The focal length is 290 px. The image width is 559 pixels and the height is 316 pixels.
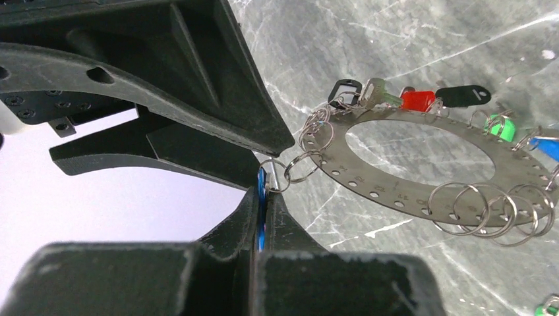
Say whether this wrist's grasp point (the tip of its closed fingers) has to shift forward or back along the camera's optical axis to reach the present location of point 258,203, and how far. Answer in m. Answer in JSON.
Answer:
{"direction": "back", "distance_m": 0.033}

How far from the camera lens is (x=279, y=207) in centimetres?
11.2

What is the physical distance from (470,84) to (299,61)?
11.00 inches

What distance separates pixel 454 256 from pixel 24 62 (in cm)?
38.8

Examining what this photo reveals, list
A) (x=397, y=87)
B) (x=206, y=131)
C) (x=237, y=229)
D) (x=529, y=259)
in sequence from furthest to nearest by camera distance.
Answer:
(x=397, y=87) > (x=529, y=259) > (x=206, y=131) > (x=237, y=229)

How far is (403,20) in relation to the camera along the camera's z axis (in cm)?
30.2

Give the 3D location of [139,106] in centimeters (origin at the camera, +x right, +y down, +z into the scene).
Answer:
(-8.4, -3.2, 17.0)

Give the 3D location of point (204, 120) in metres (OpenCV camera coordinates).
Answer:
(-0.031, -0.017, 0.119)

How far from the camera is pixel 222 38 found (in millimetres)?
137

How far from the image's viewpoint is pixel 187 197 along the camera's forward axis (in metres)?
0.64

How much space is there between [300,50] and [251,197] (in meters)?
0.40

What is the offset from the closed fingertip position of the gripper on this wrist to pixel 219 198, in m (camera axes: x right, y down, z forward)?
(-0.132, 0.074, 0.521)

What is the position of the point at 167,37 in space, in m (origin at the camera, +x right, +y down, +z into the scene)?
(-0.051, -0.056, 0.130)

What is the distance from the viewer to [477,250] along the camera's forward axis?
293 millimetres

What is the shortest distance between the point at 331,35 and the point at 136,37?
332mm

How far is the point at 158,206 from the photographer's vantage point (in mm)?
614

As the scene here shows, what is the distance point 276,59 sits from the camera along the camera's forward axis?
0.54 meters

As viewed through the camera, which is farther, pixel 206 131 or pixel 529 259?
pixel 529 259

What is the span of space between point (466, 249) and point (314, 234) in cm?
31.1

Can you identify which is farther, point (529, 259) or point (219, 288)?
point (529, 259)

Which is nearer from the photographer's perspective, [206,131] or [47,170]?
[206,131]

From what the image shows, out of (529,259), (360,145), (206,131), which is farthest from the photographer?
(360,145)

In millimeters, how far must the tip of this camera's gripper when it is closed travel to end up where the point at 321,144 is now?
47

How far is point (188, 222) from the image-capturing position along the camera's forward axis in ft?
2.05

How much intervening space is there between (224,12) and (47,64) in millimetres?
74

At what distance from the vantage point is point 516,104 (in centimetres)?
23.4

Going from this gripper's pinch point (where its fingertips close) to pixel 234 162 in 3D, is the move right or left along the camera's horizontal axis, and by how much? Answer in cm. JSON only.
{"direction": "left", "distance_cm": 2.1}
